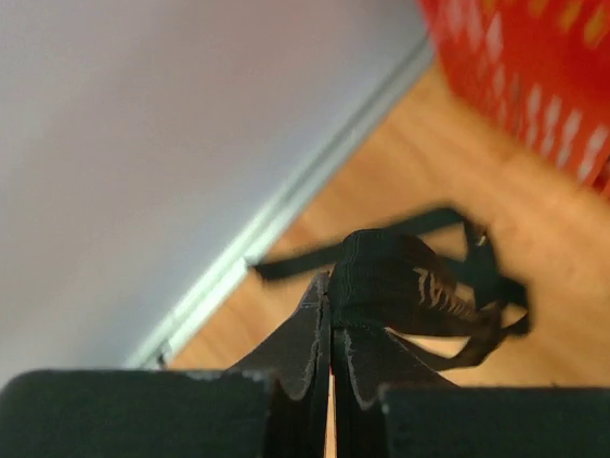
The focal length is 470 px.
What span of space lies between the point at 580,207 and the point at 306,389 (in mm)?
369

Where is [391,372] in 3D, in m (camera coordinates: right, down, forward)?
(0.014, 0.023, 0.075)

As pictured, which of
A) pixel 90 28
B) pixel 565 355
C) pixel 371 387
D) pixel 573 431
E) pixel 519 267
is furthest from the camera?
pixel 519 267

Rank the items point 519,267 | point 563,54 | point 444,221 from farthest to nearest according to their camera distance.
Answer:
point 444,221, point 519,267, point 563,54

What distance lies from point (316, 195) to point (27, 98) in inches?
9.55

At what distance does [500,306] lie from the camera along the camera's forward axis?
0.35m

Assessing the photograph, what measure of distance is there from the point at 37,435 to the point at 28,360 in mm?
434

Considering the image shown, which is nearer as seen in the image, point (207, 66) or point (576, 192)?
point (207, 66)

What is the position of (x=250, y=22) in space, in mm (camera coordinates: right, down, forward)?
(-38, -147, 335)

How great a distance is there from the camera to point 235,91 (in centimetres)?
36.7

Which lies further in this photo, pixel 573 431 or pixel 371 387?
pixel 371 387

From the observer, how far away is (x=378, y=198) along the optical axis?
16.46 inches

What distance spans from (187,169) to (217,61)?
0.302 ft

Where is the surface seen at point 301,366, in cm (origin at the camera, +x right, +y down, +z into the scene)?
(0.0, 2.3, 7.9)

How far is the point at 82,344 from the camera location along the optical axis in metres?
0.43

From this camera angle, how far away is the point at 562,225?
36.1 centimetres

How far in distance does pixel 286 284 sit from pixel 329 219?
7.0 cm

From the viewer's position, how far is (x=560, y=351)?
337mm

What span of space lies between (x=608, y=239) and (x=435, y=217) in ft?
0.44

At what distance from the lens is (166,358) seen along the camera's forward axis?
0.45 meters

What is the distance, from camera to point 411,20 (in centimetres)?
45.7

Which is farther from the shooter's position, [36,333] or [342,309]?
[36,333]

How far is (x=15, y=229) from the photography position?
312mm
